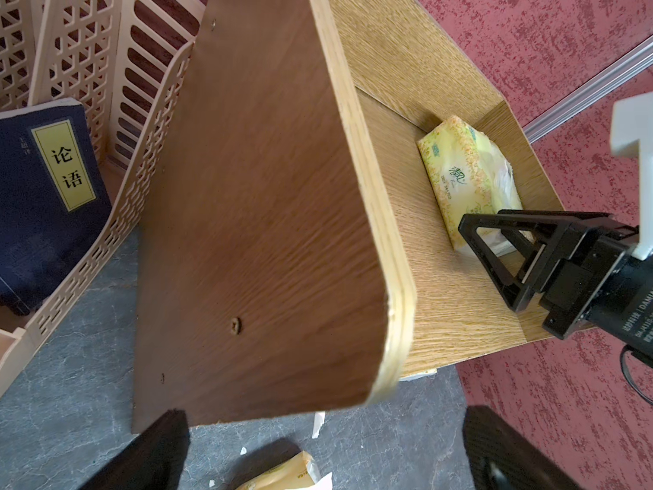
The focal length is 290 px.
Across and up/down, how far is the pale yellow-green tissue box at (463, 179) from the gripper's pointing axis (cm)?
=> 13.1 cm to the right, 2.4 cm up
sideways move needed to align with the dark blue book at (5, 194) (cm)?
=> 28.0 cm to the left
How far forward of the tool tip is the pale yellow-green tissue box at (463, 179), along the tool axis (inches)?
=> 8.6 in
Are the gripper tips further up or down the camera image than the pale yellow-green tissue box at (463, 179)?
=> down
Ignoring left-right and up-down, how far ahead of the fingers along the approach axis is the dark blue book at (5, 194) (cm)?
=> 18.7 cm
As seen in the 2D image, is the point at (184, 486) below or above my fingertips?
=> below
